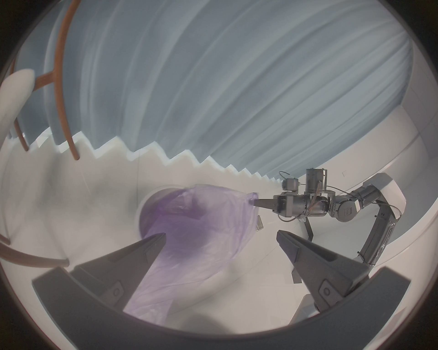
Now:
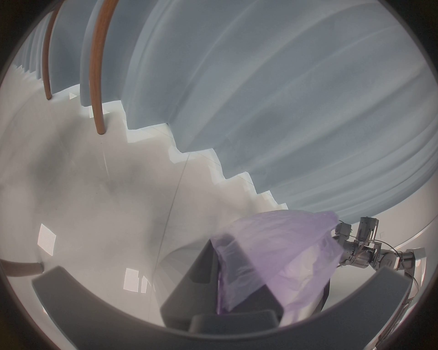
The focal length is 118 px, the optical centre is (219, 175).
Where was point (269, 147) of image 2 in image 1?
[183, 130]
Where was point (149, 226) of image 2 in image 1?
[127, 204]
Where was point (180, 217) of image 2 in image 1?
[145, 194]
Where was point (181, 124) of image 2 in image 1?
[126, 135]
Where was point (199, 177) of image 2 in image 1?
[151, 165]
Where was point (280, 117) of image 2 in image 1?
[183, 110]
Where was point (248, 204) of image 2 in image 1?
[196, 173]
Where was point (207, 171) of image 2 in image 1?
[156, 159]
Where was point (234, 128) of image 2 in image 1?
[161, 124]
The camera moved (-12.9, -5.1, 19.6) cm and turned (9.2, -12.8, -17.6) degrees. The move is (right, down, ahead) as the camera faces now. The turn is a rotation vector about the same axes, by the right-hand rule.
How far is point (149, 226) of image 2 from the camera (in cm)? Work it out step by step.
Match in image 1: (127, 204)
Lens distortion: too large to triangulate
Depth by eye ~ 26.6 cm
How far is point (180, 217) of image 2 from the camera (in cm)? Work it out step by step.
Match in image 1: (145, 194)
Lens distortion: too large to triangulate
Depth by eye ~ 33.3 cm
